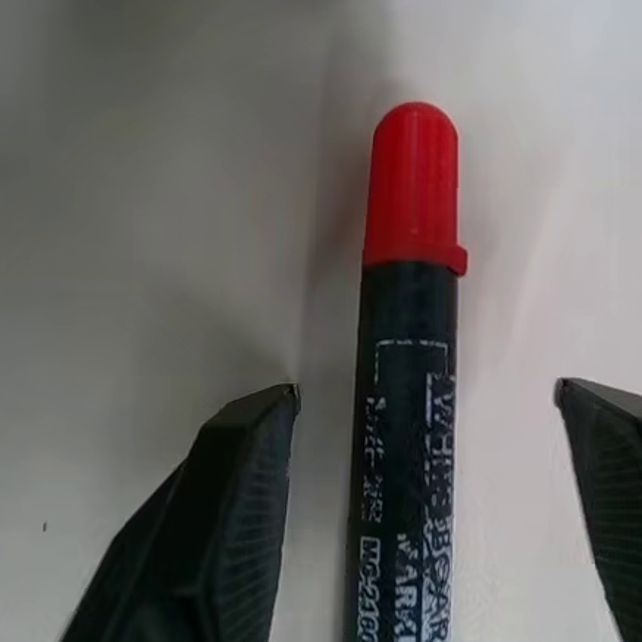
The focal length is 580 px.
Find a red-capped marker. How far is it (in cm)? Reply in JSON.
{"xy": [398, 581], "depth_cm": 9.3}
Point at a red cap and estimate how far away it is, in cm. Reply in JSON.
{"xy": [415, 154], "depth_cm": 10.6}
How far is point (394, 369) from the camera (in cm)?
9.9
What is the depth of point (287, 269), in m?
0.114
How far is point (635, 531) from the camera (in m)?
0.073
